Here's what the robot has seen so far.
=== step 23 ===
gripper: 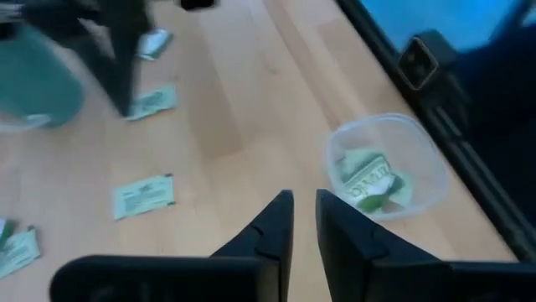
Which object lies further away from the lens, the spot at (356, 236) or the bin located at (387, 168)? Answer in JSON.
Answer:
{"answer": "bin located at (387, 168)"}
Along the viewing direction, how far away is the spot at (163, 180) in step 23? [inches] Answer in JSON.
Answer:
{"answer_in": 11.0}
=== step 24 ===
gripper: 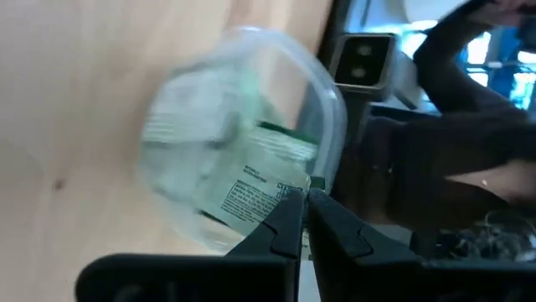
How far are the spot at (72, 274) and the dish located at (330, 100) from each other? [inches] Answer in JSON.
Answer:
{"answer_in": 5.2}
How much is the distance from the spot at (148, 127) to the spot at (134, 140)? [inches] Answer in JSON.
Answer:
{"answer_in": 0.6}
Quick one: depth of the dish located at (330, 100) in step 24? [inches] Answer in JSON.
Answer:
{"answer_in": 5.0}
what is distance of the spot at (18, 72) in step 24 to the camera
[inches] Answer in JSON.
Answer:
{"answer_in": 3.4}
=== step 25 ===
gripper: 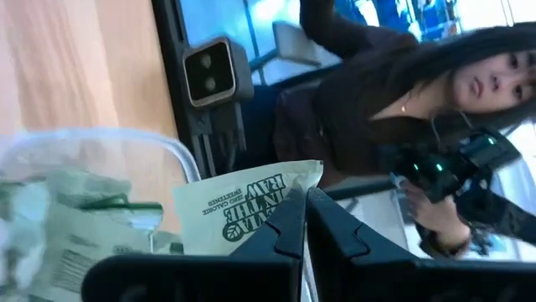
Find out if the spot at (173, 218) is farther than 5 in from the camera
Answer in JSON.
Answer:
{"answer": true}
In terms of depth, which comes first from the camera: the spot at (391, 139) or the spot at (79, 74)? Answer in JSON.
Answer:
{"answer": "spot at (79, 74)"}
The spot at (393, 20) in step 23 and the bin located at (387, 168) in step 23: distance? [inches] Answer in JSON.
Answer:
{"answer_in": 10.0}
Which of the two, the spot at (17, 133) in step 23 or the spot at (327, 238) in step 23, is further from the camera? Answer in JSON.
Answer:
{"answer": "spot at (17, 133) in step 23"}
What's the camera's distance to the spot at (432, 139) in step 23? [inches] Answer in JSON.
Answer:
{"answer_in": 11.4}
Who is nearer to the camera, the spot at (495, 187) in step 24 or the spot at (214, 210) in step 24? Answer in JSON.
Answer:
{"answer": "spot at (214, 210) in step 24"}
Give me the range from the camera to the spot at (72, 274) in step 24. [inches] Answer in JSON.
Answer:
{"answer_in": 4.2}
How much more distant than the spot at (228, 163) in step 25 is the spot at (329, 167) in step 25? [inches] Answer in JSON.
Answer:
{"answer_in": 17.0}
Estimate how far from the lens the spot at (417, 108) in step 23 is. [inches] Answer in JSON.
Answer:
{"answer_in": 11.8}
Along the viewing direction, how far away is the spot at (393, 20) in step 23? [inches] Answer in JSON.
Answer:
{"answer_in": 14.7}
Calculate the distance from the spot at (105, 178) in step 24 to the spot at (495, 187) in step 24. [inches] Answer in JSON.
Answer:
{"answer_in": 22.7}
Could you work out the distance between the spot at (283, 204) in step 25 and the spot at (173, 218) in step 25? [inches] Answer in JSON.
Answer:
{"answer_in": 5.2}
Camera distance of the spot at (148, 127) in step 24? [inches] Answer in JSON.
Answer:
{"answer_in": 4.3}
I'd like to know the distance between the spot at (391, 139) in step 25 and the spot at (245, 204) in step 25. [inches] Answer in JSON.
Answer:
{"answer_in": 20.8}
